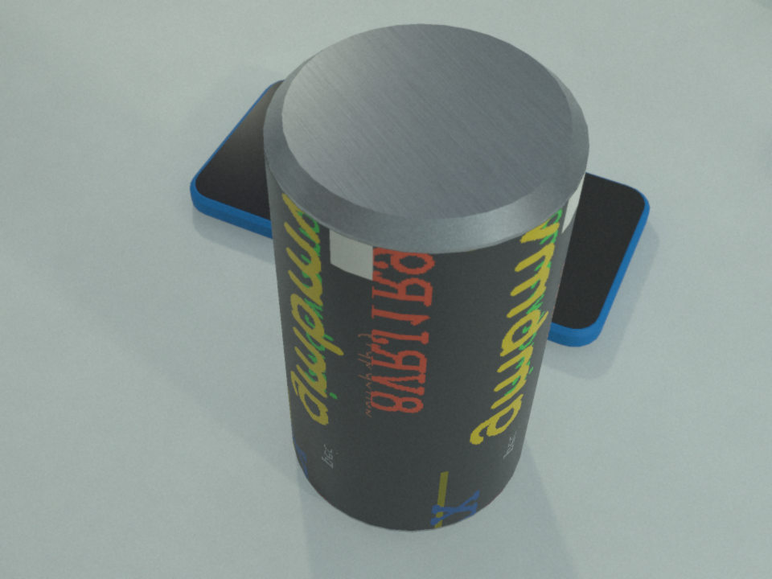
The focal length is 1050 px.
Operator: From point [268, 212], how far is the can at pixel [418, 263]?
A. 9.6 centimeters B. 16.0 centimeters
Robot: B. 16.0 centimeters
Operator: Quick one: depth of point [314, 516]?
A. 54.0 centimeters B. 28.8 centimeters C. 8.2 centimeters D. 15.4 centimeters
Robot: B. 28.8 centimeters
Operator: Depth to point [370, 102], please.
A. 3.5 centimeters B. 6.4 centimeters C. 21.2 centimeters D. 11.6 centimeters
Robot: C. 21.2 centimeters
